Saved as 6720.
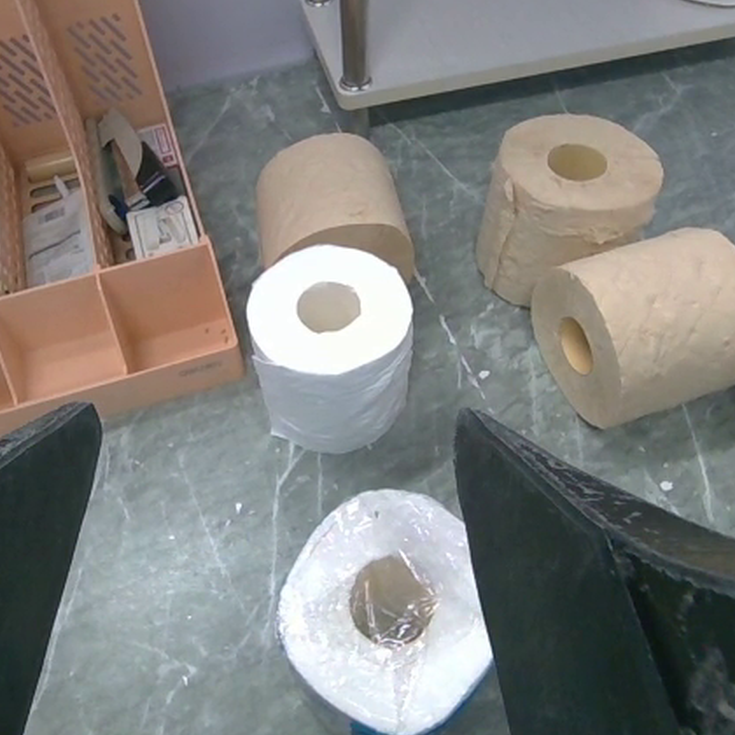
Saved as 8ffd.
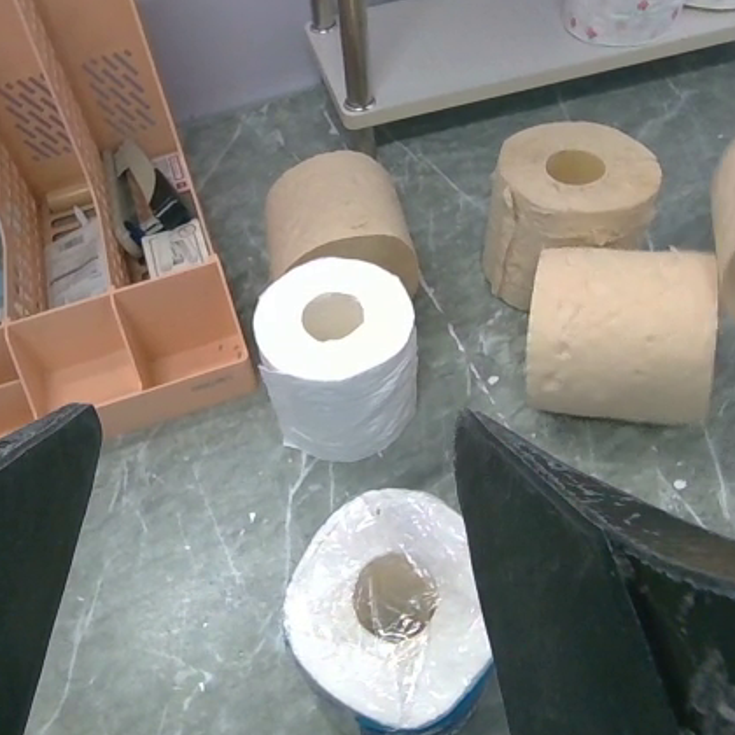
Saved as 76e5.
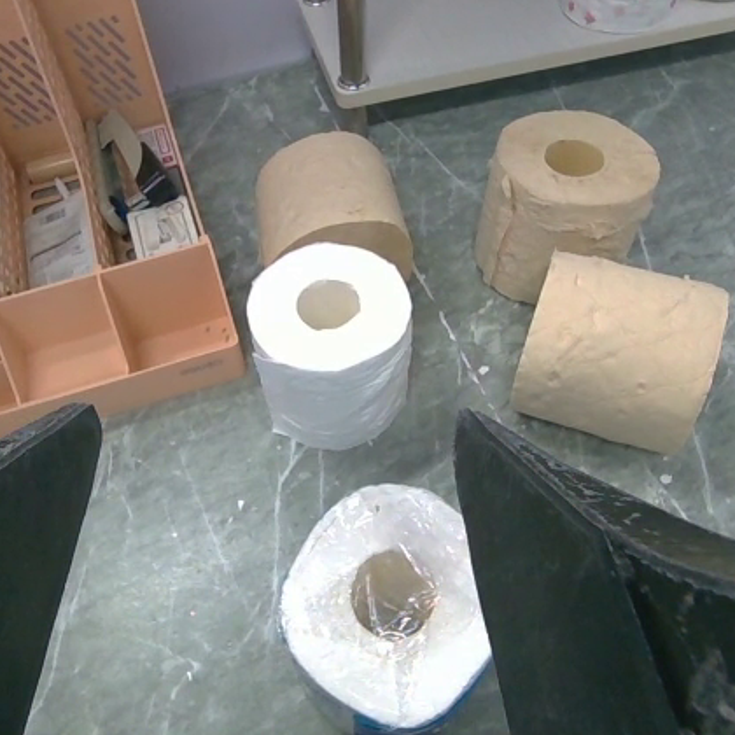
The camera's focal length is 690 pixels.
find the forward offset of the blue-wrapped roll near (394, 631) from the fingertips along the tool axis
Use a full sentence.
To be level with the blue-wrapped roll near (394, 631), the gripper must still advance 19 mm.
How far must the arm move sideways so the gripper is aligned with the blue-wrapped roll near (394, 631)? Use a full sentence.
Lining my fingers up with the blue-wrapped roll near (394, 631) takes a sideways move of 41 mm to the right.
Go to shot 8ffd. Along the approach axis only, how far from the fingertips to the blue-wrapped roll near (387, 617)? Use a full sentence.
The fingertips would draw level with the blue-wrapped roll near (387, 617) after a forward move of 26 mm.
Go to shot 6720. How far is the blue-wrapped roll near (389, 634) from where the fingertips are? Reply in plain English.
Straight-line range from the fingertips to the blue-wrapped roll near (389, 634): 202 mm.
